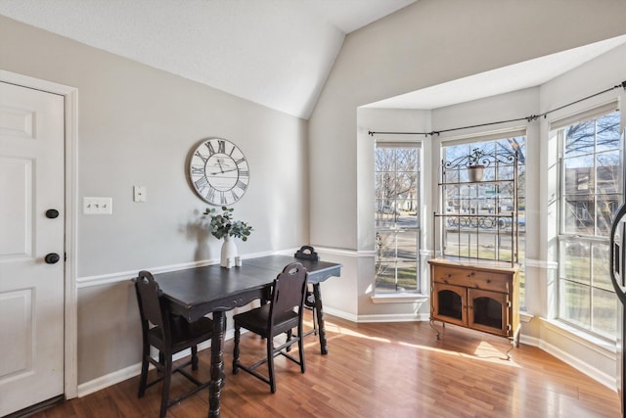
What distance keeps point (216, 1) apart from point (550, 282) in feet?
12.0

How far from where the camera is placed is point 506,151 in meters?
2.89

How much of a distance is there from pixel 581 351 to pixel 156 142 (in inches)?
148

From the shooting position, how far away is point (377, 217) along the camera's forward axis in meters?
3.38

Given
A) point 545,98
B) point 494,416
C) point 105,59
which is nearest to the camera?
point 494,416

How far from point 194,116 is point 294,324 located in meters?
1.95

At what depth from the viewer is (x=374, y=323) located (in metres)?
3.21

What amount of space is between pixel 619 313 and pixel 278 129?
312 centimetres

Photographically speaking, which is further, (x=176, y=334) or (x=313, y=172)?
(x=313, y=172)

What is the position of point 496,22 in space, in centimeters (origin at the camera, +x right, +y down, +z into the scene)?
(143, -145, 227)

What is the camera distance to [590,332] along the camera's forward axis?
2.31 m

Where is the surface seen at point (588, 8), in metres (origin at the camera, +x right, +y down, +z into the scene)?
(1.81, -1.32, 1.91)

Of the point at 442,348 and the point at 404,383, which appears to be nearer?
the point at 404,383

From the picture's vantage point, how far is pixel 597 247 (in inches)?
90.0

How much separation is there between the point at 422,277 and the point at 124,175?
3.06 meters

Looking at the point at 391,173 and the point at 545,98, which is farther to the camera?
the point at 391,173

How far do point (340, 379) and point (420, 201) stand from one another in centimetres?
204

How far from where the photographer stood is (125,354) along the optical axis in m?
2.19

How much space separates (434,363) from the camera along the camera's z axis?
237cm

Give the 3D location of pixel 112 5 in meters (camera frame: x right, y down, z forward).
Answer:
(-1.33, -1.35, 1.94)

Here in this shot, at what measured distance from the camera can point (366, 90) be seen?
3104 mm

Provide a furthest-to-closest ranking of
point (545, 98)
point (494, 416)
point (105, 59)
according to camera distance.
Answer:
point (545, 98)
point (105, 59)
point (494, 416)

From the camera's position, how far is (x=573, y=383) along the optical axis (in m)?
2.11
